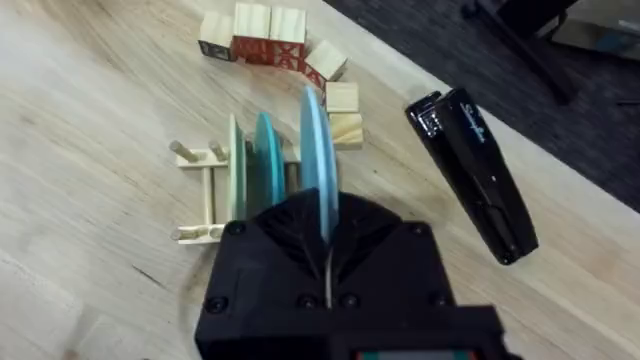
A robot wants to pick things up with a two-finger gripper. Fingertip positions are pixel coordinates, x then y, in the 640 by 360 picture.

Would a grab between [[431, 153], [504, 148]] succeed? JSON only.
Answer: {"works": true}

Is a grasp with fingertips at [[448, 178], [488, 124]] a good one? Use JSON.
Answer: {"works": true}

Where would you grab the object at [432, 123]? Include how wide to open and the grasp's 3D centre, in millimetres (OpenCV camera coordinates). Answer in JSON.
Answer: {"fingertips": [[440, 175], [513, 160]], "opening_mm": 75, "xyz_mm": [143, -6, 342]}

